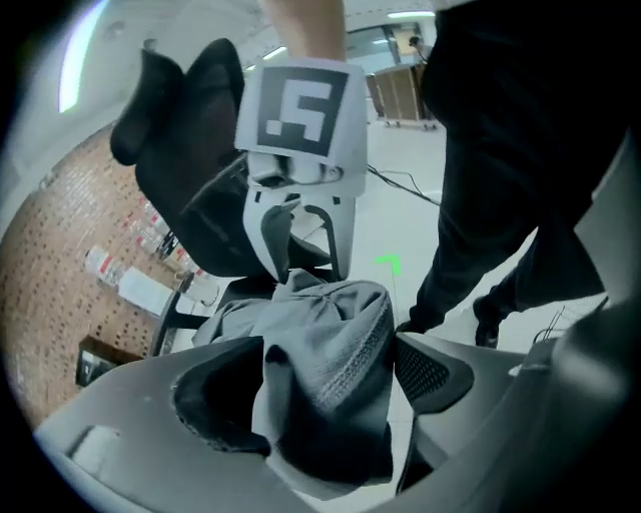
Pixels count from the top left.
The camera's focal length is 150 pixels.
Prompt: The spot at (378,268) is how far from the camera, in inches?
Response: The depth is 33.6 inches.

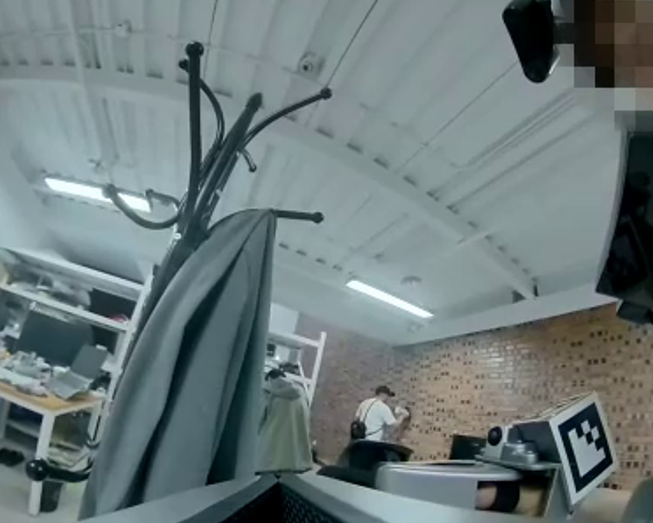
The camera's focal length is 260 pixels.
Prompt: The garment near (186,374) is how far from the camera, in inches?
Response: The depth is 6.8 inches.

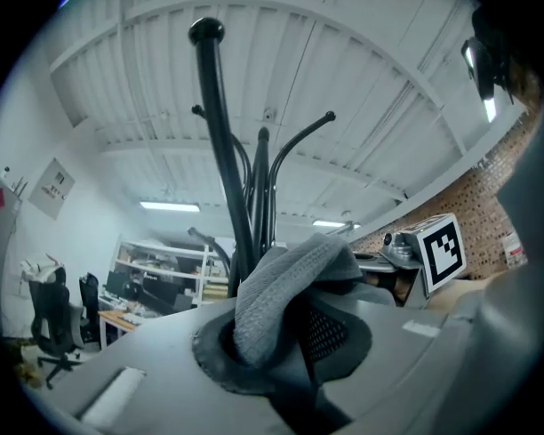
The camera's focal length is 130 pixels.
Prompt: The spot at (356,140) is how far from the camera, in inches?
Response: The depth is 52.2 inches.

